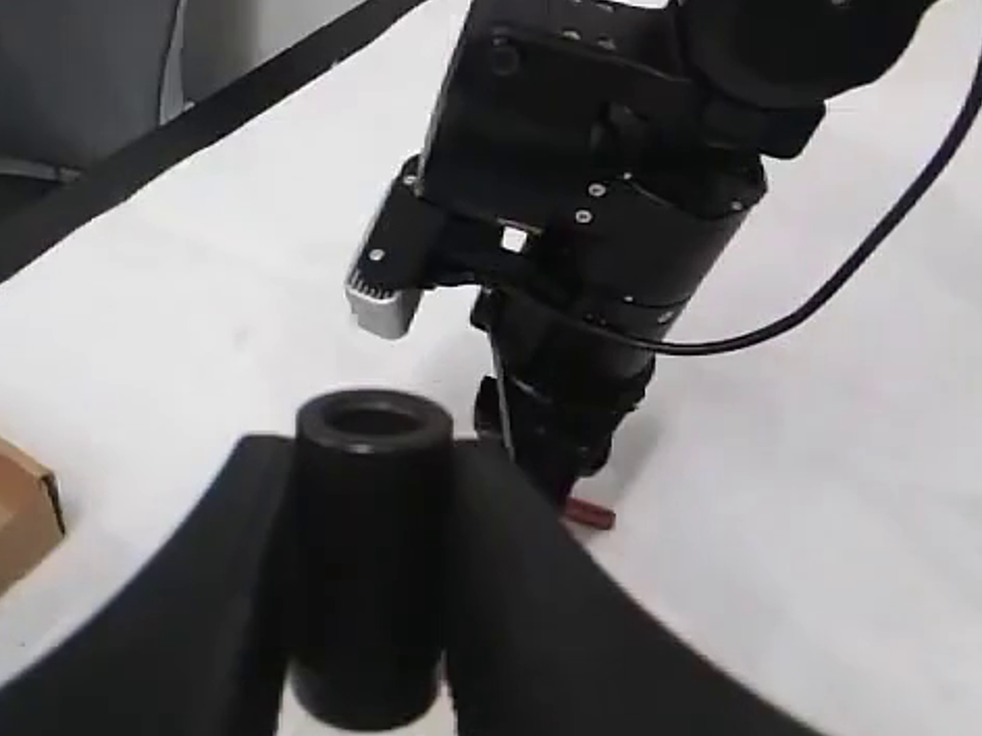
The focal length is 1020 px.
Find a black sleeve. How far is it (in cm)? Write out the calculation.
Position in the image: (369, 556)
Edge pixels: (353, 730), (375, 389)
Size in the image = sqrt((375 - 353)^2 + (730 - 389)^2) = 342 px
Real size ≈ 3.7 cm
Distance from the camera = focal length * real size / size in the image = 1020 * 3.7 / 342 = 11.0 cm
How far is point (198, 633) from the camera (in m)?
0.076
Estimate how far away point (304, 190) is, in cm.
67.2
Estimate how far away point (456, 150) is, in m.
0.324
